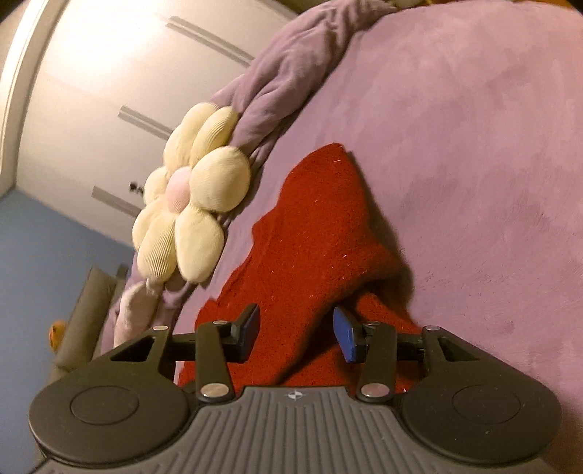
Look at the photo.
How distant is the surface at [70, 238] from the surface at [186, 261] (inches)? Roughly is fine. 89 inches.
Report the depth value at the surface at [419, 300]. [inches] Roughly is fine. 6 inches.
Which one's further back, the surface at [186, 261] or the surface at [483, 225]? The surface at [186, 261].
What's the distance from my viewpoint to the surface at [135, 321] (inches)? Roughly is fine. 29 inches.
